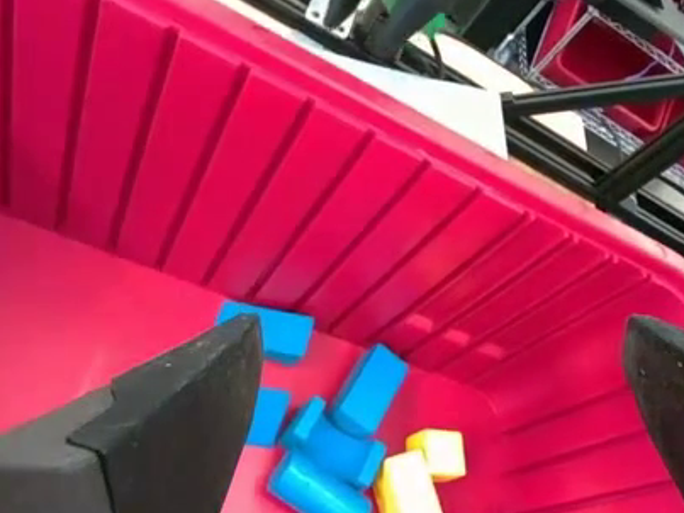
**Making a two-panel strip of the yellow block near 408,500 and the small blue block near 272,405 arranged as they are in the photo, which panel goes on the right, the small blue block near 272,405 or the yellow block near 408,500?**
The yellow block.

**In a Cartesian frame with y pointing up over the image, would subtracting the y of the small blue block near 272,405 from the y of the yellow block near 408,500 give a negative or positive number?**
Negative.

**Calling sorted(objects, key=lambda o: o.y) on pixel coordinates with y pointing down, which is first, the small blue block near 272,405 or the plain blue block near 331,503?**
The small blue block.

